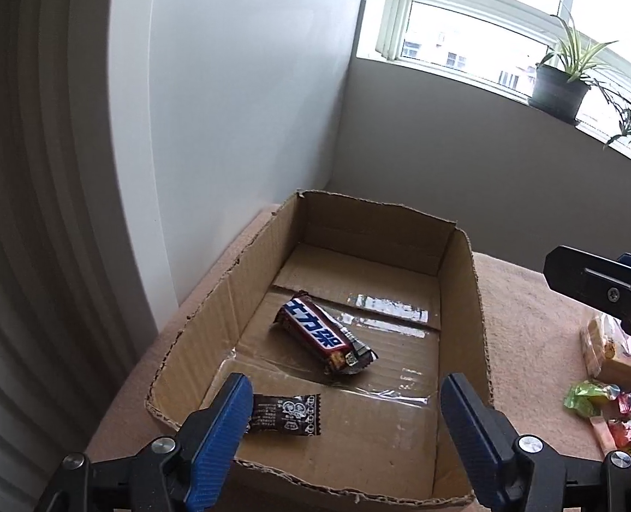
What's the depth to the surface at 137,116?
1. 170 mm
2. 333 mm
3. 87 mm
1.
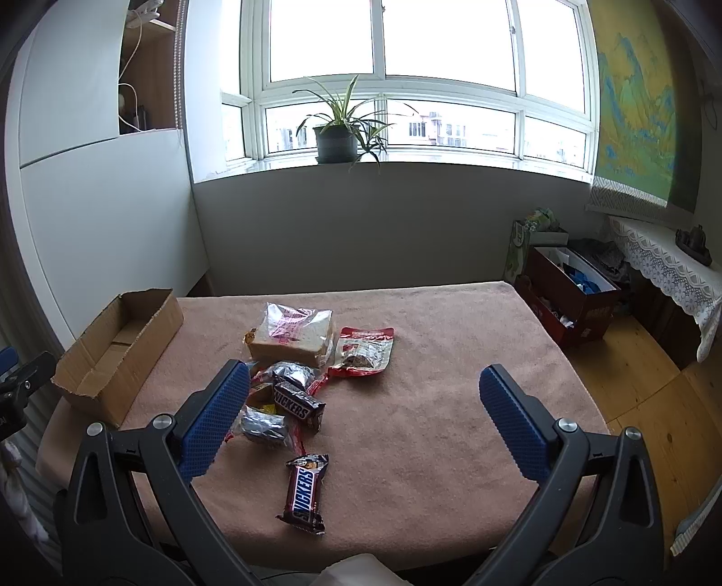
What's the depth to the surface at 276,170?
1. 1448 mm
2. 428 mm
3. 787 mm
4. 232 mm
3.
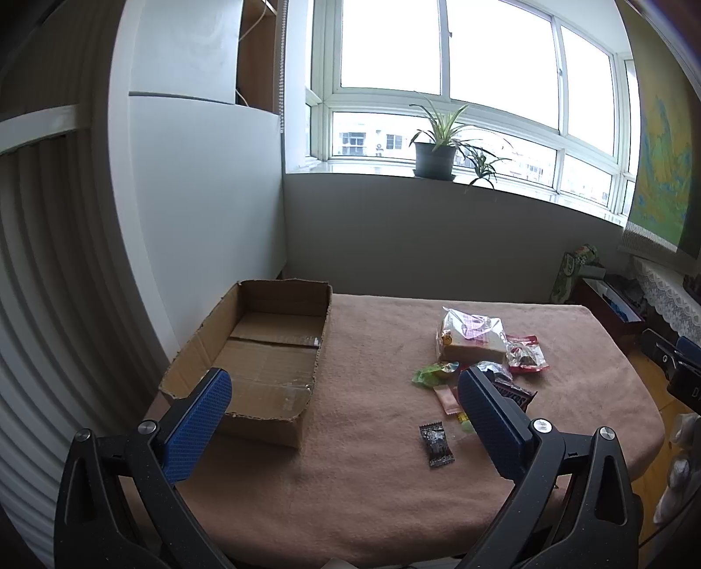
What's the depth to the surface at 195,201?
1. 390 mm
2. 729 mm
1.
